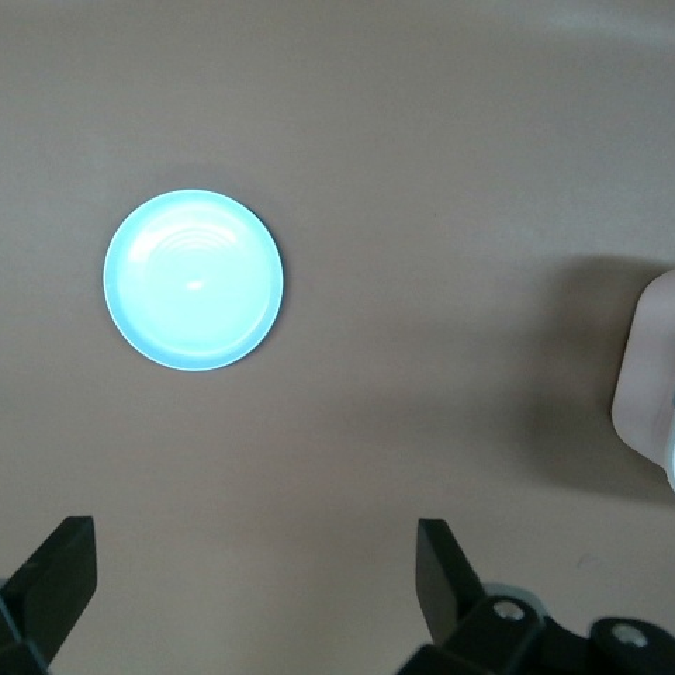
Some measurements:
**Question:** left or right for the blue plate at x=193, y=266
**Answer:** left

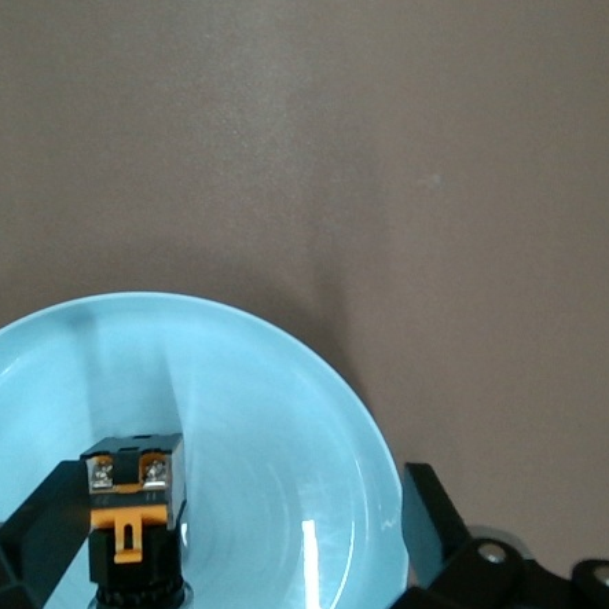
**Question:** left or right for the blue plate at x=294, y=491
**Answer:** right

